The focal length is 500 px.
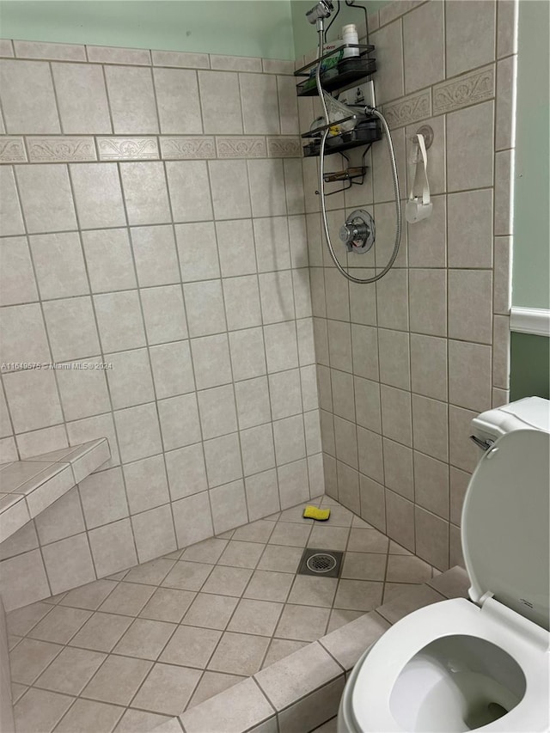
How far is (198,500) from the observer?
2.09 m

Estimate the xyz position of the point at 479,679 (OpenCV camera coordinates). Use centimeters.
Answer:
(47, 73, 116)

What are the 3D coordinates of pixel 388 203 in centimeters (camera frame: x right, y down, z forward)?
(37, -54, 166)

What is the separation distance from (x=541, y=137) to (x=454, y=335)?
1.86 feet

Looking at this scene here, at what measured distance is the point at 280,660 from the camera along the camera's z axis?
146cm

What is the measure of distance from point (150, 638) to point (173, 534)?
47cm

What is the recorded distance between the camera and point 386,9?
150 cm

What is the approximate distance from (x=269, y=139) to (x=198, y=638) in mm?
1814

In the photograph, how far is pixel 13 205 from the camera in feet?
5.28

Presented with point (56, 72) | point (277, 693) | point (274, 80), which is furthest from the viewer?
point (274, 80)

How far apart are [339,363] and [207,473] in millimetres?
720

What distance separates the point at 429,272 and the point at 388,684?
3.64ft

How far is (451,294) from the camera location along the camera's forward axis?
1496mm

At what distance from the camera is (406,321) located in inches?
66.3

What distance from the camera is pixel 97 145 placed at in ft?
5.51

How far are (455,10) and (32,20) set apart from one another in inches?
49.2

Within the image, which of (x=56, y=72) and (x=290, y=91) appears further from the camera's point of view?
(x=290, y=91)

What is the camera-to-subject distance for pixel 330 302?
207cm

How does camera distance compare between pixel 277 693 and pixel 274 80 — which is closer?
pixel 277 693

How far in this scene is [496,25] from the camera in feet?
3.95

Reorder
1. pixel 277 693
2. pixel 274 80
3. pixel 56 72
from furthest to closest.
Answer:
pixel 274 80 → pixel 56 72 → pixel 277 693

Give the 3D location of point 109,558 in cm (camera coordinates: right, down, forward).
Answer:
(-65, 75, 196)

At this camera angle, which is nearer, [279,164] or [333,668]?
[333,668]
